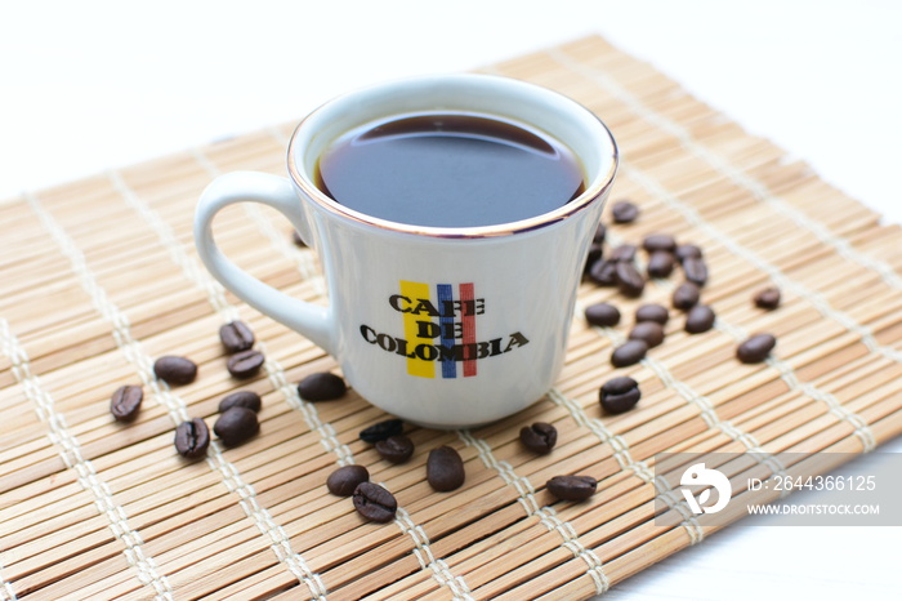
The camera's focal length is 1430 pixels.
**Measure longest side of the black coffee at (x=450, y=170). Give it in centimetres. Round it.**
6 centimetres

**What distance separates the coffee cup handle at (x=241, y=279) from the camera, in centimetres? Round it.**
32 centimetres

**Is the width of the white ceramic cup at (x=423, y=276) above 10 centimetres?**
no

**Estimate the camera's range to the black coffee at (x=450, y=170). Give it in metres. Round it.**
0.32 metres

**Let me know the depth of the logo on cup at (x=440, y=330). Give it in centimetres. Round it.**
30 centimetres

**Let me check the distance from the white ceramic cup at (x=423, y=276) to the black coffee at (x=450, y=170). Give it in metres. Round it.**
0.04 metres

